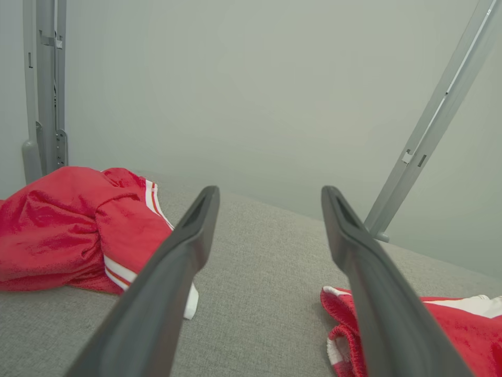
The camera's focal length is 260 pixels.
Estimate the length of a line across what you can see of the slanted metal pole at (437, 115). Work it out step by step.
Actual size ≈ 7.5 cm
Endpoints: (425, 109), (450, 122)
Size in pixels = sqrt((450 - 425)^2 + (122 - 109)^2) = 28 px
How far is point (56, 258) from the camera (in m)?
0.199
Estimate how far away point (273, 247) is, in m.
0.353
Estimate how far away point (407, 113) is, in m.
0.652
